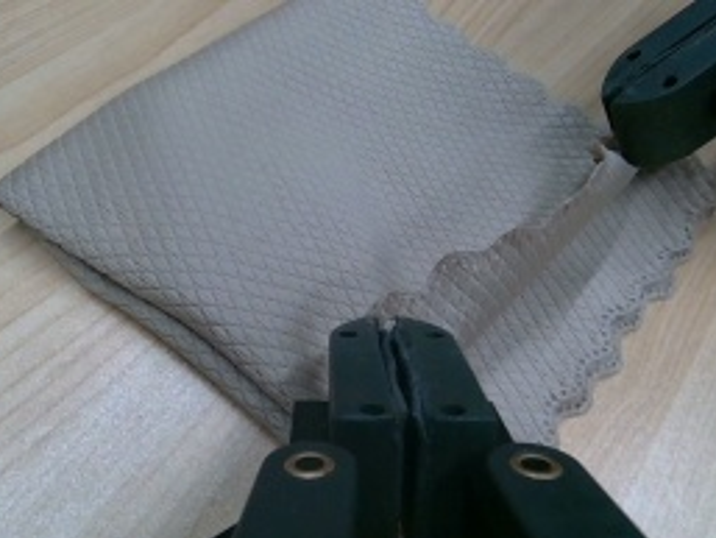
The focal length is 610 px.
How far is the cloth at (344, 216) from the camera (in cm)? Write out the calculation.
Real size ≈ 12.0 cm
Endpoints: (130, 92), (608, 369)
Size in pixels = √((608 − 130)² + (369 − 92)²) = 552 px
Distance from the camera = focal length × real size ÷ size in pixels = 610 × 12.0 ÷ 552 = 13.3 cm
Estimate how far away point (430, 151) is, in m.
0.153
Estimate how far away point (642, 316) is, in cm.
14.0
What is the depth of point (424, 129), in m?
0.158
